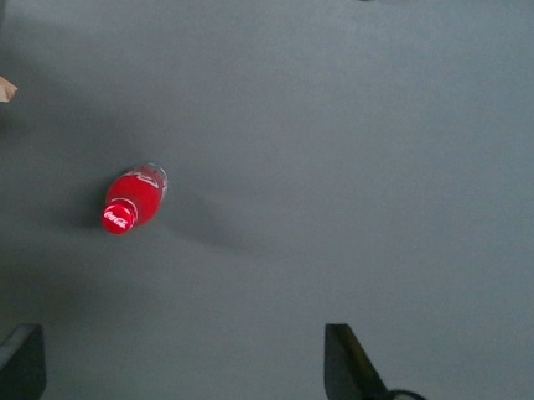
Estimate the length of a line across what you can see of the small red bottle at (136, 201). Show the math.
True size ≈ 5.5 cm
Edge pixels: (115, 180), (152, 217)
Size in the image = √((152 − 115)² + (217 − 180)²) = 52 px
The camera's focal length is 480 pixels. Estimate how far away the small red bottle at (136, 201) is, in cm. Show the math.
Depth = focal length × true size / size in the image = 480 × 5.5 / 52 = 50.8 cm
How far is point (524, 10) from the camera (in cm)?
57.3
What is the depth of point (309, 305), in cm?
61.5
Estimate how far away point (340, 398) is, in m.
0.122
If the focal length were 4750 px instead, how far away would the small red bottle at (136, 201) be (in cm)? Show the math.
Depth = focal length × true size / size in the image = 4750 × 5.5 / 52 = 502.4 cm
